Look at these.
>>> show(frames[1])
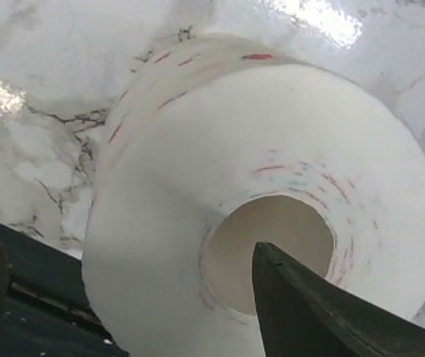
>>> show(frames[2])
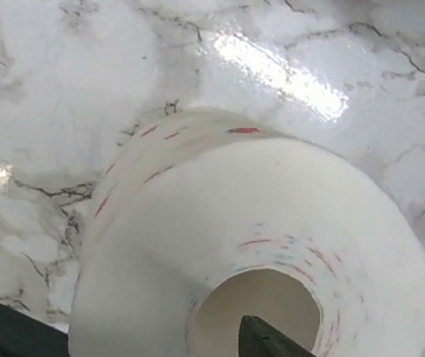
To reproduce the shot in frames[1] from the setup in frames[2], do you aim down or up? Down
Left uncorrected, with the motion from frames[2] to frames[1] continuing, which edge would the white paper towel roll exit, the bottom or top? Top
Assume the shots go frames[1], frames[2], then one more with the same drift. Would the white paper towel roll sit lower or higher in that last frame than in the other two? Lower
